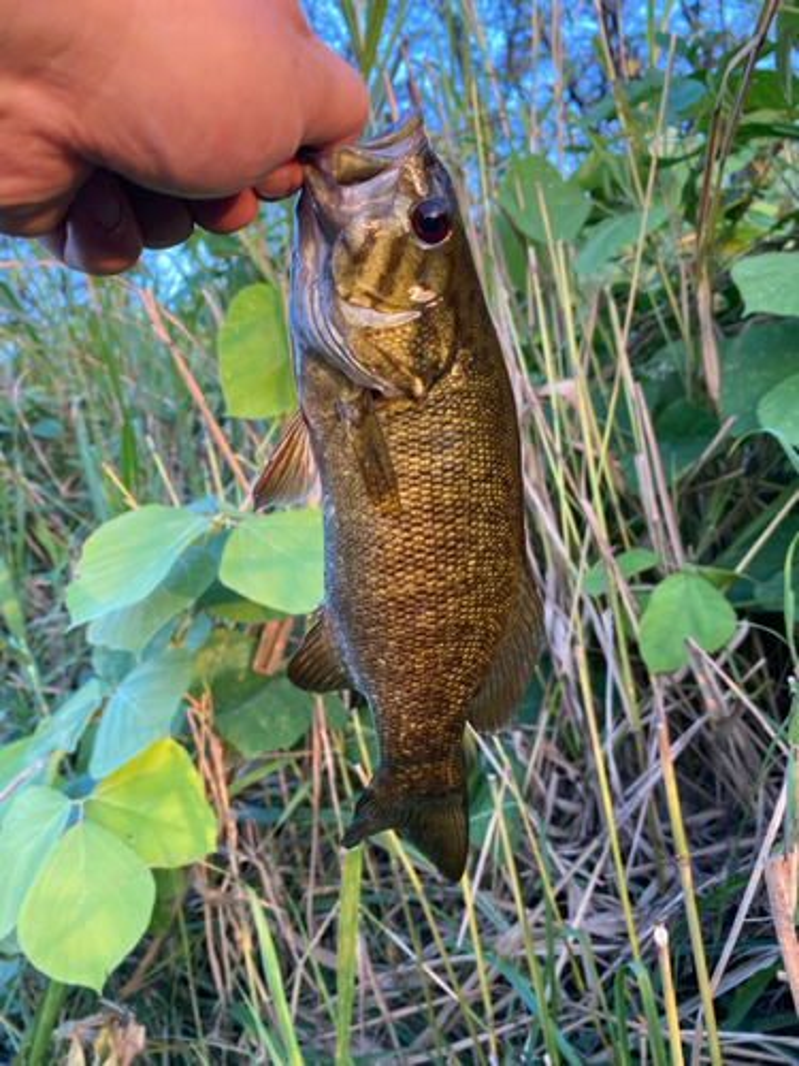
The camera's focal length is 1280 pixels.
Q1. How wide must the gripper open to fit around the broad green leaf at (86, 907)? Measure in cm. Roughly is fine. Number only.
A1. 7

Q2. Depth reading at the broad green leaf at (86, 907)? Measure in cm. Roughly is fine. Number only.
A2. 58

